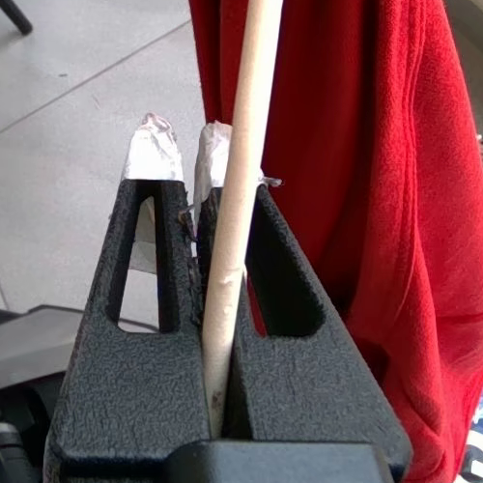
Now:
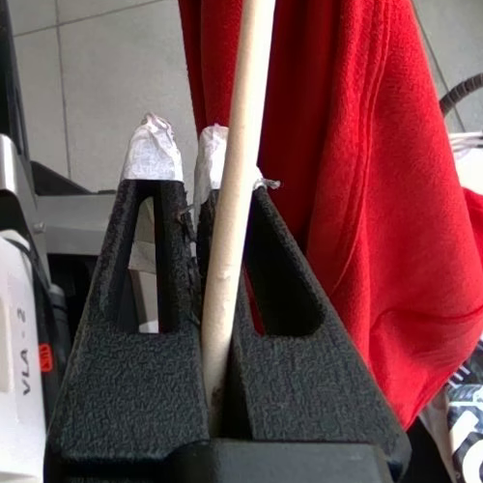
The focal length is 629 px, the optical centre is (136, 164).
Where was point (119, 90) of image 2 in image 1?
[30, 202]
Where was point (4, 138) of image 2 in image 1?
out of view
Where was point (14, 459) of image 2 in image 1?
out of view
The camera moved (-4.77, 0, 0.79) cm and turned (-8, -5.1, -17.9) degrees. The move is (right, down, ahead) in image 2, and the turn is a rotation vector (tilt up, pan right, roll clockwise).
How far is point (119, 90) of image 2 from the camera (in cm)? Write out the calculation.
In image 1: (30, 202)
Lens distortion: small
Without the rotation = (30, 202) rotated by (8, 5.1, 17.9) degrees = (93, 90)
Shift in x = 93 − 119 = -26 px
Pixels from centre = 93 − 136 = -43 px
Depth = (focal length × move right − pixels from centre × move ahead) ÷ shift = (629 × (-4.77) − (-43) × 0.79) ÷ (-26) = (-3000.33 − (-33.97)) ÷ (-26) = -2966.36 ÷ (-26) = 114.1 cm
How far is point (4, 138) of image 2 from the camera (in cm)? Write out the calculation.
In image 1: out of view, so can't triangulate
Estimated depth ≈ 53.0 cm
